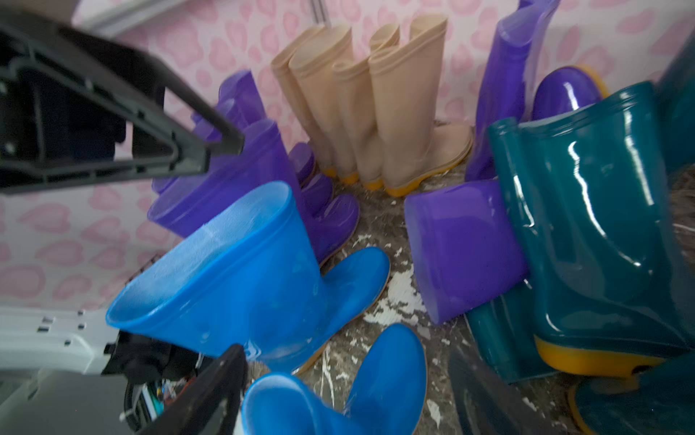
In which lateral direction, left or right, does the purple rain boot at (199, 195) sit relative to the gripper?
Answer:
left
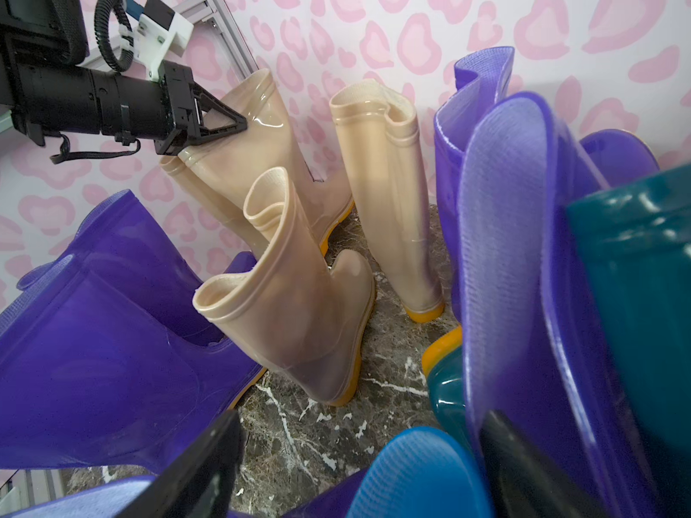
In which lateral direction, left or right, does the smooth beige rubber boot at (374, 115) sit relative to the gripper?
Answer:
right
